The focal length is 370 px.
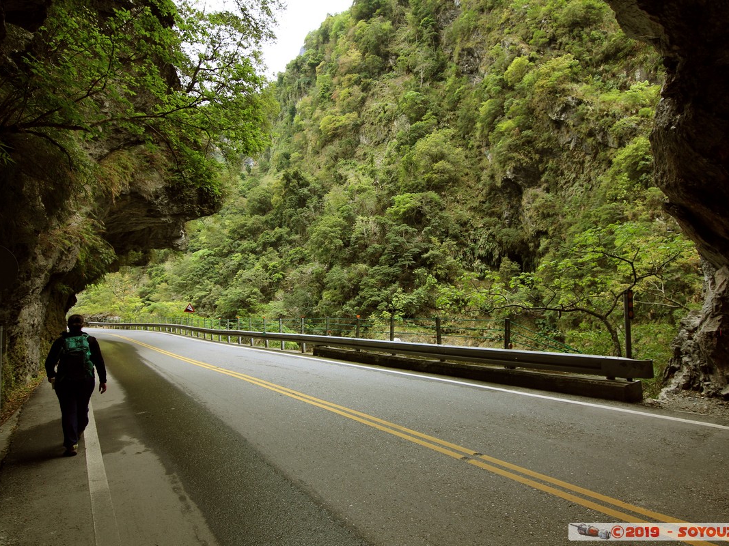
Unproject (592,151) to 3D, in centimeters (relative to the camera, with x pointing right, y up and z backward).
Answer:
(1359, 723, -2202)

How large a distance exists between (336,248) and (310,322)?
641 cm

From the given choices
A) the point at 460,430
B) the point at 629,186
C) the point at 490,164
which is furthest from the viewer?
the point at 490,164

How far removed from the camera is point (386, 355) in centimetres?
1064

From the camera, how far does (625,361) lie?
5.99 metres

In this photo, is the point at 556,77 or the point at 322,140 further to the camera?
the point at 322,140

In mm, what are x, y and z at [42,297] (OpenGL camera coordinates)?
(-11154, -868, -13030)

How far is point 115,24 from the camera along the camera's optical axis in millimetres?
5823

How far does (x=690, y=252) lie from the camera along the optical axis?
35.5 feet

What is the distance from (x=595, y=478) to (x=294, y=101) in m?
80.8

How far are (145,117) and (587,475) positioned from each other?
7.91 meters

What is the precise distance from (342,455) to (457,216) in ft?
87.4

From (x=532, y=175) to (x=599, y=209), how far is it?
8572mm

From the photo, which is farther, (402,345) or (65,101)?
(402,345)

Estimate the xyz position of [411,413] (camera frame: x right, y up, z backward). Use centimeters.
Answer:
(70, -207, -548)

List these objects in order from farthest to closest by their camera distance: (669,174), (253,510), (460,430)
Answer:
(669,174) > (460,430) > (253,510)

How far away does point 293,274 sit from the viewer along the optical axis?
34615mm

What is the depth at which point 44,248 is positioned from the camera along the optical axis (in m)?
9.03

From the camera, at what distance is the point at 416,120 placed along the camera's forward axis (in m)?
38.8

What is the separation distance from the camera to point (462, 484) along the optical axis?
327 centimetres

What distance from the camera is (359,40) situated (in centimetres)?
5502

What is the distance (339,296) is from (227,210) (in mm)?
39981

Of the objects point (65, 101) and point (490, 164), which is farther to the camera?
point (490, 164)
